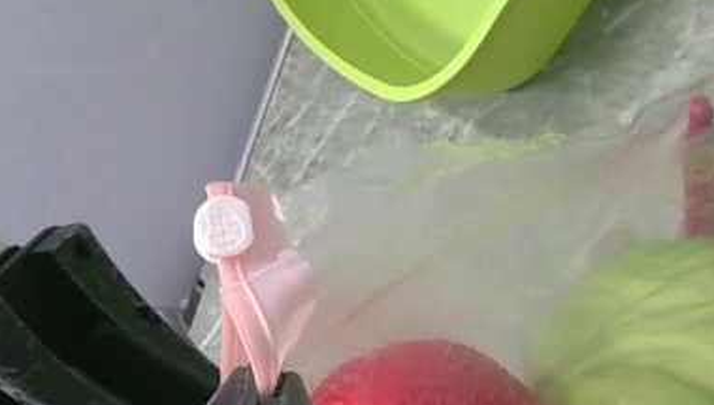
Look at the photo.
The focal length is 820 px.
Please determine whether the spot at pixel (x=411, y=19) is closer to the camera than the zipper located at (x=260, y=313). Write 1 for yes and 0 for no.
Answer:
0
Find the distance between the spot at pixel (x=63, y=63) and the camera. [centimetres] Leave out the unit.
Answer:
68.6
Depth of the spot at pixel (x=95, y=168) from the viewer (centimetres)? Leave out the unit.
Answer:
73.4
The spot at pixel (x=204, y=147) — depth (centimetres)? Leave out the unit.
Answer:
78.3
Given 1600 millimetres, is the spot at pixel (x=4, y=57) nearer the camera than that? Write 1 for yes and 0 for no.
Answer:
1
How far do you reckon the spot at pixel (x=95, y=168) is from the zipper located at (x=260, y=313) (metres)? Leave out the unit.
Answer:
0.635
